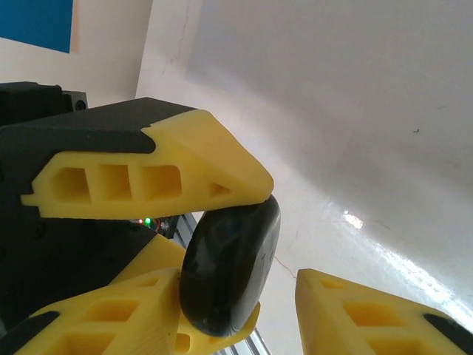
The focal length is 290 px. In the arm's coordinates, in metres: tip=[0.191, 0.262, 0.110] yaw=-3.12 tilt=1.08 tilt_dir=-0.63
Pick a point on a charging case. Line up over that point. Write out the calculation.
Charging case: pixel (229, 274)
Where the gripper would land: (398, 253)
Offset right in the image ≈ 0.016 m (measured parallel to the ground, though from here the point appears left of the landing spot)
Offset up in the image ≈ 0.007 m (measured parallel to the ground, though from here the point appears below the landing spot)
Image right, in the arm's axes = (cos(yaw), sin(yaw)) = (cos(-3.12), sin(-3.12)) = (-1.000, -0.022)
Image up, in the arm's axes = (-sin(yaw), cos(yaw)) = (0.022, -1.000)
Move = offset right * image right + offset up * image up = 0.016 * (-1.000, -0.022) + 0.007 * (0.022, -1.000) = (-0.016, -0.007) m
Goal = tip + move = (0.191, 0.262) + (-0.016, -0.007) = (0.175, 0.255) m
Length of the move = sqrt((-0.016)^2 + (-0.007)^2) = 0.017 m
Lined up before the move (within 0.02 m)? 0.017 < 0.02, so yes
